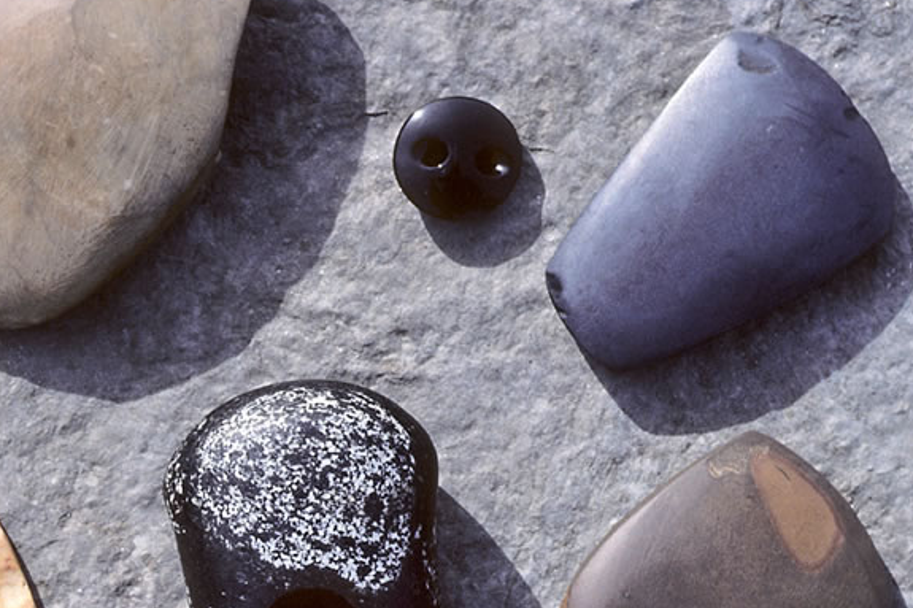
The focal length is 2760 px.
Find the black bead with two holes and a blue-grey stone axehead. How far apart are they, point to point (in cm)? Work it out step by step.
Black bead with two holes: at (458, 156), depth ≈ 54.7 cm
Blue-grey stone axehead: at (724, 208), depth ≈ 53.9 cm
Difference in the image plane ≈ 5.3 cm
Depth difference = 54.7 - 53.9 = 0.8 cm
Straight-line distance = √(difference in the image plane² + depth difference²) = √(5.3² + 0.8²) = 5.4 cm
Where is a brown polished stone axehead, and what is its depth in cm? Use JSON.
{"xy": [718, 589], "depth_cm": 53.3}
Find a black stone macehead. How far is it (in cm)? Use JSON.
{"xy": [315, 600], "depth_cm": 53.1}
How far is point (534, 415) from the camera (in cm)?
55.5
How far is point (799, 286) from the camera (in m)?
0.543
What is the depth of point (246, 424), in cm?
52.1
